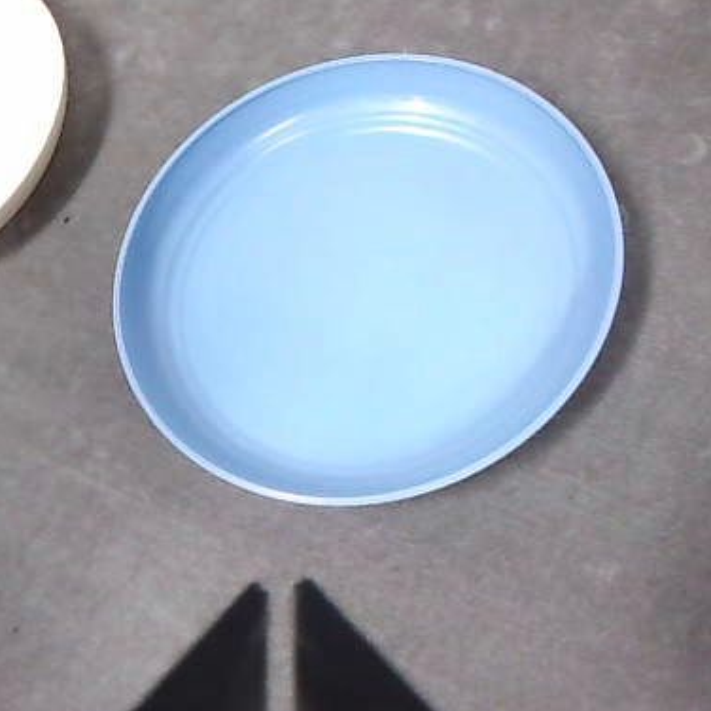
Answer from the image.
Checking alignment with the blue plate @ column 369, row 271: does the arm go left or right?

right

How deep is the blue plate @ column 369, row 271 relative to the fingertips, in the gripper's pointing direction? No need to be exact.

25 cm

